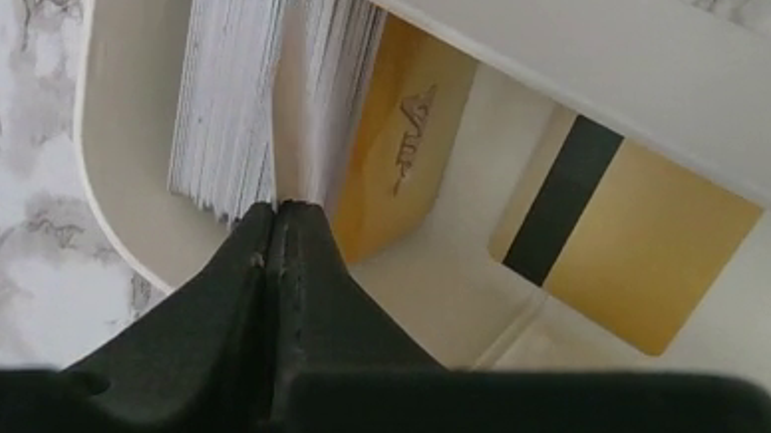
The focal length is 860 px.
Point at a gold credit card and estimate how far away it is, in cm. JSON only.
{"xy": [620, 231], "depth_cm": 22.5}
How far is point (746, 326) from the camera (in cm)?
21.6
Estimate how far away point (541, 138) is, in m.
0.230
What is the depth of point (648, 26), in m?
0.175
